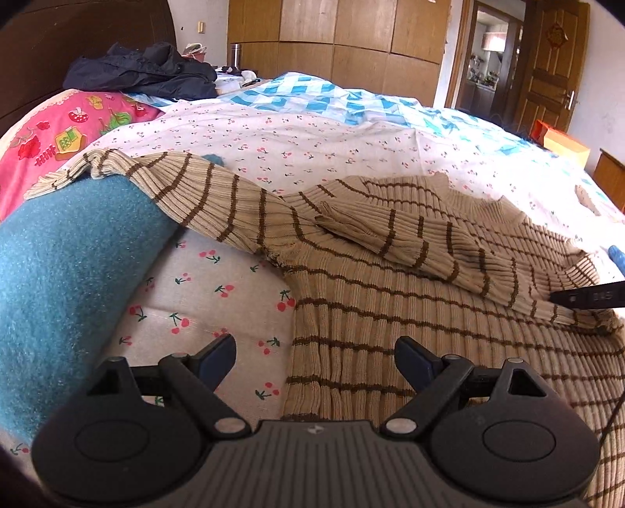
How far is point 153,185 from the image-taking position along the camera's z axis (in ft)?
0.608

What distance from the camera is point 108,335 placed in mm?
144

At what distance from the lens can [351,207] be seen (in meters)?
0.245

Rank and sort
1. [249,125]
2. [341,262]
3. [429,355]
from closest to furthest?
1. [429,355]
2. [341,262]
3. [249,125]

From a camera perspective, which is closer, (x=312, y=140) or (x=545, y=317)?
(x=545, y=317)

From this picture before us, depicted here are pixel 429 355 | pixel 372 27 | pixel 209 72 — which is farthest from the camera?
pixel 372 27

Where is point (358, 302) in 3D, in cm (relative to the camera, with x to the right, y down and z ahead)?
(2.9, 2.0, 18.9)

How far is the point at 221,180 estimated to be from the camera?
22.4 centimetres

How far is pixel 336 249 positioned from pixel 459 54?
2.932 meters

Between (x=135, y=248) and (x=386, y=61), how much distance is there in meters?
2.286

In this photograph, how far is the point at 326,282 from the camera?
19.5cm

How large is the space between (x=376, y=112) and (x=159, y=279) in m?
0.688

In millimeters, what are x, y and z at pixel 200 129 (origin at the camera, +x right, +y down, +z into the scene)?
(-210, -261, 463)

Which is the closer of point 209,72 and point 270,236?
point 270,236

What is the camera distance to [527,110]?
1.955 meters

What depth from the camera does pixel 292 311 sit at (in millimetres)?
195

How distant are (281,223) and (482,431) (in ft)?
0.629

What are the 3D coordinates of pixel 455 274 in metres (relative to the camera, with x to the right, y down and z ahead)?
(0.111, 0.003, 0.210)

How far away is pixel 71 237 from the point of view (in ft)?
0.421

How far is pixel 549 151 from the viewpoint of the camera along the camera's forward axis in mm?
812

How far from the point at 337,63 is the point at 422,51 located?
66.2cm

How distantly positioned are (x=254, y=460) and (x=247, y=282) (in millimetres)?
167

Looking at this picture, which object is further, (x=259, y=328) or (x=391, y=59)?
(x=391, y=59)
